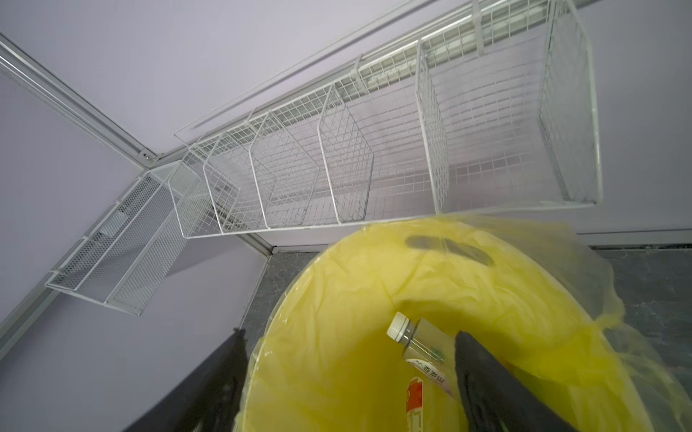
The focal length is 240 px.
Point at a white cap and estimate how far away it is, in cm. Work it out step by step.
Position in the image: (395, 332)
Edges: (392, 338), (403, 315)
Size in pixels = sqrt((403 - 392)^2 + (338 - 315)^2) = 25 px
True size ≈ 2.7 cm
Depth = focal length * true size / size in pixels = 240 * 2.7 / 25 = 25.9 cm
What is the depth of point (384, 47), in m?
0.271
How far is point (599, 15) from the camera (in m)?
0.223
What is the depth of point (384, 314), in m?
0.355
